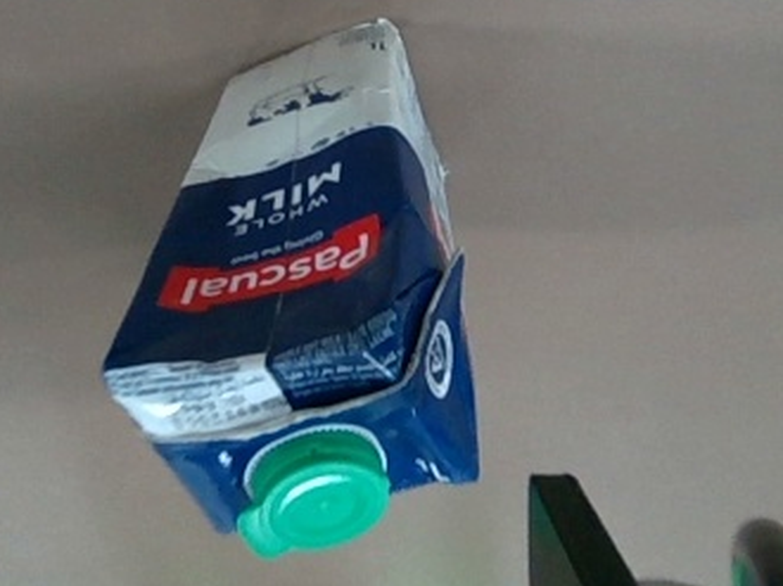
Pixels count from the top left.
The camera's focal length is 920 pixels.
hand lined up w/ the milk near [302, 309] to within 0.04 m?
Yes
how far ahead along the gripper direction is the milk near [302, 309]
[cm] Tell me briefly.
The gripper's remaining advance to be level with the milk near [302, 309] is 5 cm.
